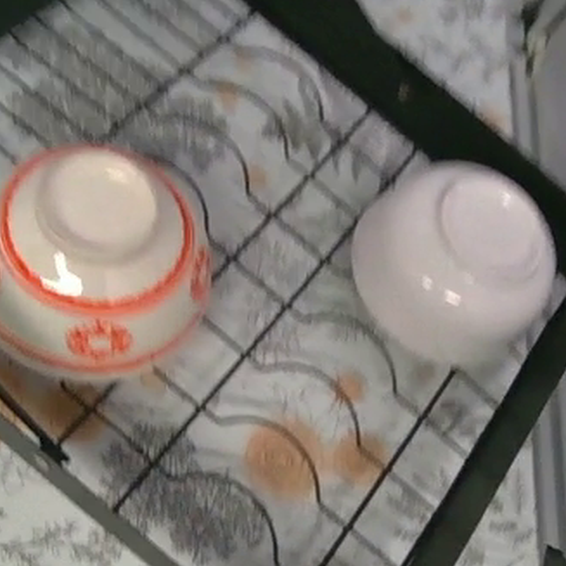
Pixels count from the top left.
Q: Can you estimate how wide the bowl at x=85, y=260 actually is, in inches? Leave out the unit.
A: 4.0
